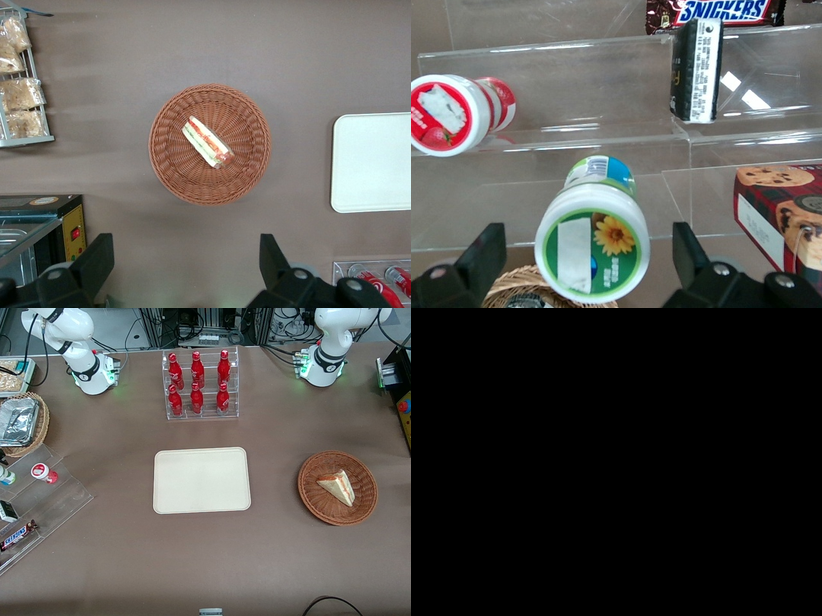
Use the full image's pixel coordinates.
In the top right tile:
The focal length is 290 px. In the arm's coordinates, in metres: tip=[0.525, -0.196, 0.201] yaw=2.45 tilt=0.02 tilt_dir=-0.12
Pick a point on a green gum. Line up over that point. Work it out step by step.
Green gum: pixel (593, 237)
Spot straight below the gripper: (590, 226)
Error right in the image ≈ 0.003 m
Error up in the image ≈ 0.005 m (measured parallel to the ground, though from here the point appears below the landing spot)
Image right, in the arm's axes = (cos(yaw), sin(yaw)) = (cos(2.45), sin(2.45)) = (-0.770, 0.638)
Image up, in the arm's axes = (-sin(yaw), cos(yaw)) = (-0.638, -0.770)
Move = error right * image right + error up * image up = 0.003 * (-0.770, 0.638) + 0.005 * (-0.638, -0.770) = (-0.005, -0.002) m
Target = tip + move = (0.525, -0.196) + (-0.005, -0.002) = (0.520, -0.198) m
Length of the move = sqrt((-0.005)^2 + (-0.002)^2) = 0.005 m
Lined up before moving (within 0.02 m)? 0.005 < 0.02, so yes
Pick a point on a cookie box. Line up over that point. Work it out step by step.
Cookie box: pixel (797, 224)
Spot straight below the gripper: (590, 226)
Error right in the image ≈ 0.101 m
Error up in the image ≈ 0.006 m
Image right, in the arm's axes = (cos(yaw), sin(yaw)) = (cos(2.45), sin(2.45)) = (-0.770, 0.638)
Image up, in the arm's axes = (-sin(yaw), cos(yaw)) = (-0.638, -0.770)
Move = error right * image right + error up * image up = 0.101 * (-0.770, 0.638) + 0.006 * (-0.638, -0.770) = (-0.082, 0.060) m
Target = tip + move = (0.525, -0.196) + (-0.082, 0.060) = (0.443, -0.136) m
Length of the move = sqrt((-0.082)^2 + 0.060^2) = 0.102 m
Lined up before moving (within 0.02 m)? 0.102 >= 0.02, so no
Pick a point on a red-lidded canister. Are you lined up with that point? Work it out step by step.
Red-lidded canister: pixel (452, 114)
Spot straight below the gripper: (590, 226)
Error right in the image ≈ -0.091 m
Error up in the image ≈ 0.057 m
Image right, in the arm's axes = (cos(yaw), sin(yaw)) = (cos(2.45), sin(2.45)) = (-0.770, 0.638)
Image up, in the arm's axes = (-sin(yaw), cos(yaw)) = (-0.638, -0.770)
Move = error right * image right + error up * image up = -0.091 * (-0.770, 0.638) + 0.057 * (-0.638, -0.770) = (0.034, -0.102) m
Target = tip + move = (0.525, -0.196) + (0.034, -0.102) = (0.559, -0.298) m
Length of the move = sqrt(0.034^2 + (-0.102)^2) = 0.108 m
Lined up (within 0.02 m)? 0.108 >= 0.02, so no
